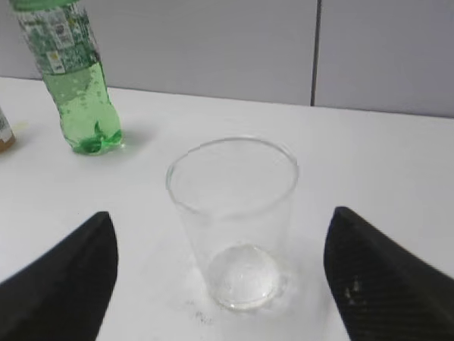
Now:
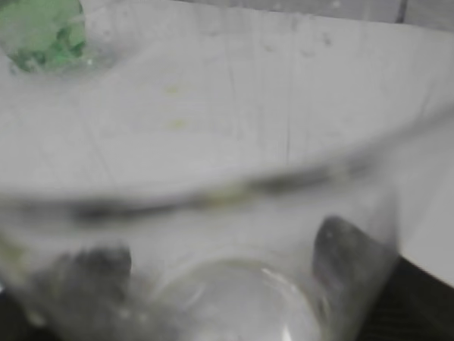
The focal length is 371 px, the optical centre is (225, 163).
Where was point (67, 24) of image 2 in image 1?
[111, 125]
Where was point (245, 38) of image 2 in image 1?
[218, 121]
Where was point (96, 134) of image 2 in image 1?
[147, 190]
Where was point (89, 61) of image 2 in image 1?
[123, 145]
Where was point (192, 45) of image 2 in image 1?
[186, 129]
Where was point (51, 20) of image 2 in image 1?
[103, 124]
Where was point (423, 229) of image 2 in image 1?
[311, 219]
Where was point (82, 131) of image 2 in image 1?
[139, 190]
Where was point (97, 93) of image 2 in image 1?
[138, 165]
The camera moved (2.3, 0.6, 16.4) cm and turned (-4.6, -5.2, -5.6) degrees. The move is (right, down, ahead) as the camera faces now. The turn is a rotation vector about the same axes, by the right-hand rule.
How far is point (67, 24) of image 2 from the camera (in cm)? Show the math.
In image 1: (111, 125)
Lens distortion: small
Corrected for the turn = (111, 125) rotated by (4.6, 5.2, 5.6) degrees = (151, 87)
Parallax in x = 151 − 67 = 84 px
Pixels from centre = 151 − 225 = -74 px
Depth = (focal length × move right − pixels from centre × move ahead) ÷ parallax = (371 × 2.3 − (-74) × 16.4) ÷ 84 = (853.3 − (-1213.6)) ÷ 84 = 2066.9 ÷ 84 = 24.6 cm
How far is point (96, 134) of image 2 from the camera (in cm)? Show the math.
In image 1: (147, 190)
Lens distortion: small
Corrected for the turn = (147, 190) rotated by (4.6, 5.2, 5.6) degrees = (181, 154)
Parallax in x = 181 − 96 = 85 px
Pixels from centre = 181 − 225 = -44 px
Depth = (focal length × move right − pixels from centre × move ahead) ÷ parallax = (371 × 2.3 − (-44) × 16.4) ÷ 85 = (853.3 − (-721.6)) ÷ 85 = 1574.9 ÷ 85 = 18.5 cm
